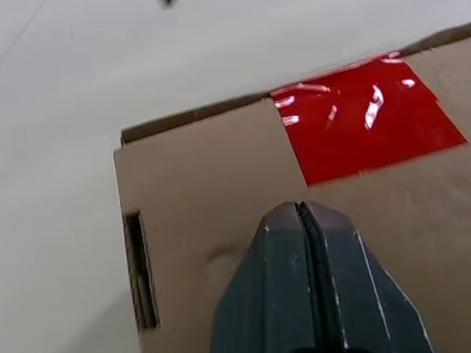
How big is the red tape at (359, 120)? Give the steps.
Physical size ≈ 4.4 cm
Opposite edges: (291, 143), (435, 96)
Size in pixels = √((435 − 291)² + (143 − 96)²) = 151 px
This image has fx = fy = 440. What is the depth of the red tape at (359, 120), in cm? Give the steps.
Distance from the camera = focal length × physical size ÷ size in pixels = 440 × 4.4 ÷ 151 = 12.8 cm
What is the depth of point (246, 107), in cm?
12.7
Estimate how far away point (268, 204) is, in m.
0.108
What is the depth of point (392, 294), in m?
0.065
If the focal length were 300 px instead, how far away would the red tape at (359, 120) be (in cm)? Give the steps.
Distance from the camera = focal length × physical size ÷ size in pixels = 300 × 4.4 ÷ 151 = 8.7 cm
